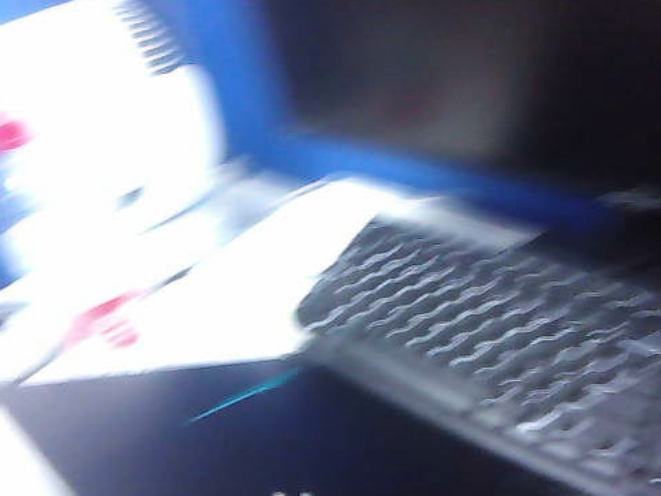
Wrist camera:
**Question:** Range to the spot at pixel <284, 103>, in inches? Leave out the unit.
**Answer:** 21.8

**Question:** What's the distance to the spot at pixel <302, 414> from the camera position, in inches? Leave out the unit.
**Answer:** 16.9

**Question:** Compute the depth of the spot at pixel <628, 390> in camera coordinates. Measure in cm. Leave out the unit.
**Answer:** 37.1

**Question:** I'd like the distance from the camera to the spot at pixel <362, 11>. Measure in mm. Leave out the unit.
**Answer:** 427

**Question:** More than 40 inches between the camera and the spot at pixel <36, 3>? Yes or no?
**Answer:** no

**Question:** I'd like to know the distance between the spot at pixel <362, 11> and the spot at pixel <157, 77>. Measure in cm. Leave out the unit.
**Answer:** 27.7

